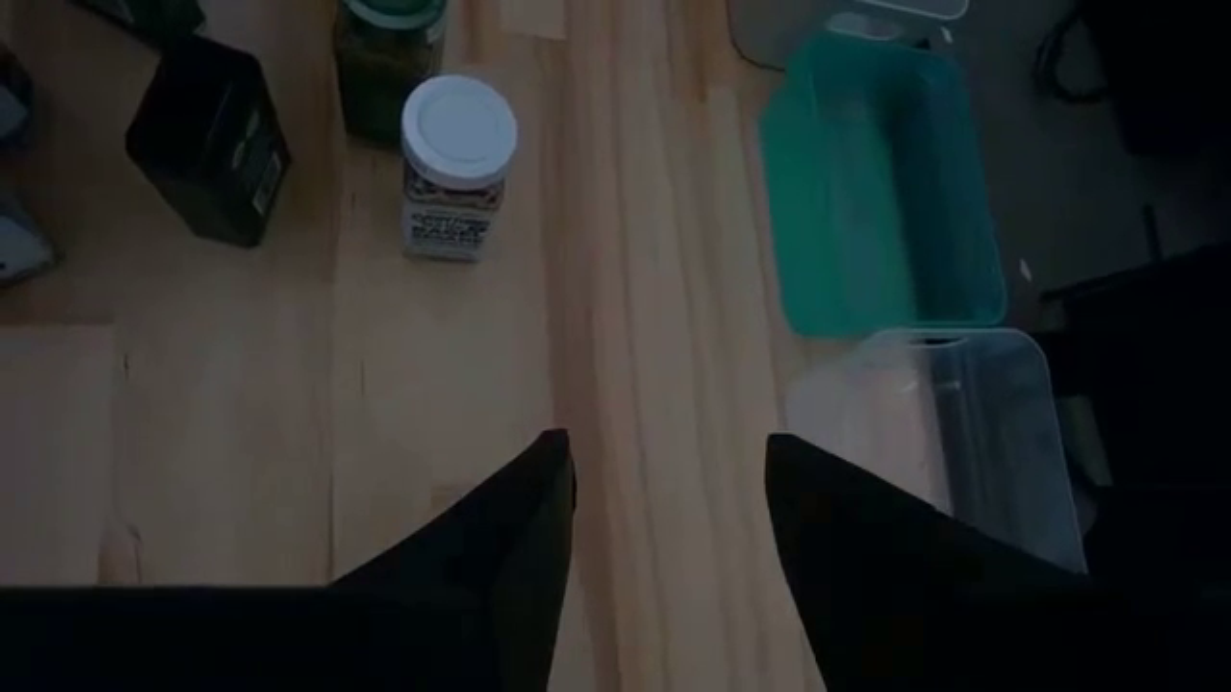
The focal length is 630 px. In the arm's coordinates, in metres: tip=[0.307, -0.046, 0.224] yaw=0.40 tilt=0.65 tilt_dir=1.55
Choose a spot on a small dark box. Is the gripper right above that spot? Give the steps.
Small dark box: pixel (206, 143)
Spot straight below the gripper: (503, 480)
Gap right in the image ≈ -0.129 m
Gap up in the image ≈ 0.123 m
Image right, in the arm's axes = (cos(yaw), sin(yaw)) = (cos(0.40), sin(0.40)) = (0.921, 0.389)
Image up, in the arm's axes = (-sin(yaw), cos(yaw)) = (-0.389, 0.921)
Move = gap right · image right + gap up · image up = -0.129 · (0.921, 0.389) + 0.123 · (-0.389, 0.921) = (-0.167, 0.063) m
Target = tip + move = (0.307, -0.046) + (-0.167, 0.063) = (0.140, 0.017) m
Distance to move = √((-0.167)² + 0.063²) = 0.178 m
Lined up (within 0.02 m)? 0.178 ≥ 0.02, so no
